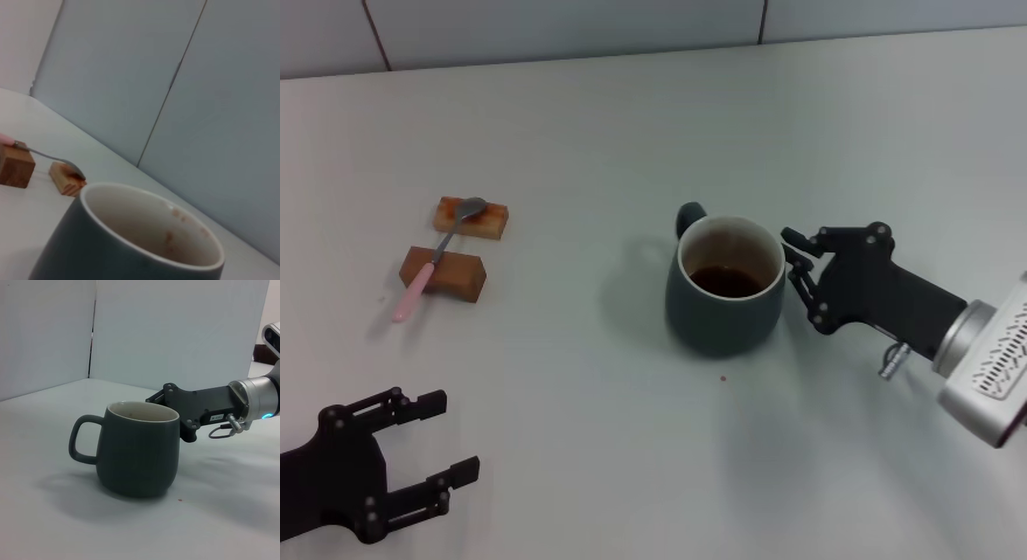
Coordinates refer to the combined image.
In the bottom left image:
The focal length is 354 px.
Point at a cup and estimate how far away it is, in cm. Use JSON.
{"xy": [138, 455], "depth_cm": 36.0}
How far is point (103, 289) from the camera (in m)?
0.871
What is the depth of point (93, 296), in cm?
85.9
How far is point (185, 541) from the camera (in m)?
0.320
